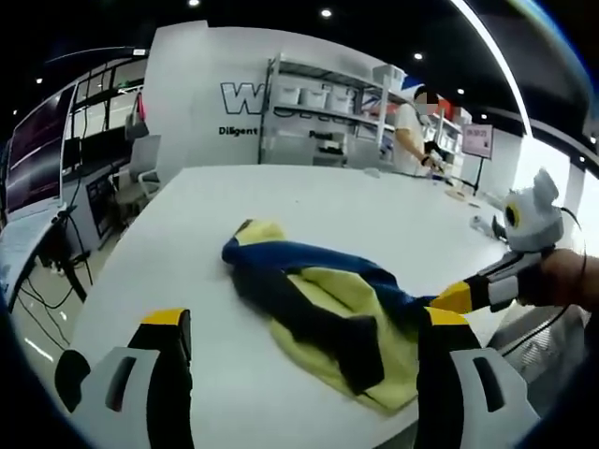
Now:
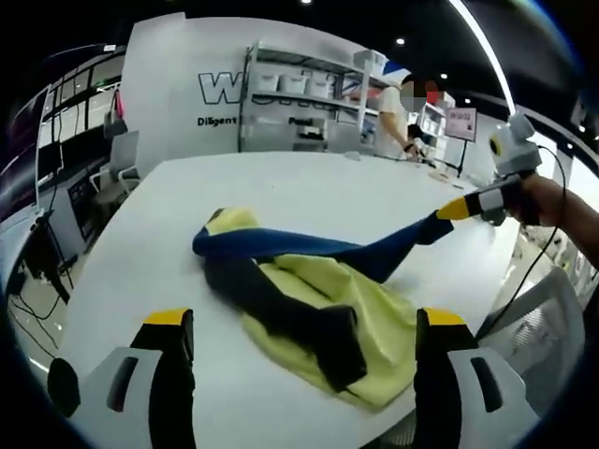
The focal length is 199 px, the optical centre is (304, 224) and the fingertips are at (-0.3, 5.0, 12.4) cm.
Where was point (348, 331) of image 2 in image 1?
[371, 340]
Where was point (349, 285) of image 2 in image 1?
[370, 298]
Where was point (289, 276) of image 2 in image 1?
[315, 287]
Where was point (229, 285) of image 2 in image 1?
[258, 293]
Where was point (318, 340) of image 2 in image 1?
[341, 347]
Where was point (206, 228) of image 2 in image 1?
[236, 238]
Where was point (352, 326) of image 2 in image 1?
[374, 336]
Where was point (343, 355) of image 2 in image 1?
[364, 361]
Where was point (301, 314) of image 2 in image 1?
[328, 323]
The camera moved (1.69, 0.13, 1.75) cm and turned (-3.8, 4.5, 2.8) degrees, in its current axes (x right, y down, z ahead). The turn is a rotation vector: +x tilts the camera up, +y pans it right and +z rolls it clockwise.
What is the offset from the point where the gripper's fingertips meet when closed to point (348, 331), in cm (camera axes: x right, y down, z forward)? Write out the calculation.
Same point in image 1: (371, 340)
Lens distortion: too large to triangulate
Estimated depth: about 16.4 cm
Right of the camera: about 4.2 cm
Down from the camera: about 10.1 cm
From the fingertips = (right, down, depth) - fingertips = (4.2, 10.1, 16.4) - (-0.3, 5.0, 12.4) = (4.5, 5.1, 4.0) cm
Would closing now pinch that exact spot? no
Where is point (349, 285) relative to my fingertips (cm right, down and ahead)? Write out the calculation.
Same point in image 1: (370, 298)
Lens distortion: small
Corrected for the turn = (370, 298) rotated by (3.8, -4.5, -2.8) degrees = (355, 279)
Shift in x = 355 - 349 = 6 px, too small to triangulate
Estimated depth: about 22.6 cm
Right of the camera: about 5.4 cm
Down from the camera: about 7.3 cm
From the fingertips = (right, down, depth) - fingertips = (5.4, 7.3, 22.6) - (-0.3, 5.0, 12.4) = (5.7, 2.3, 10.2) cm
Would closing now pinch that exact spot? no
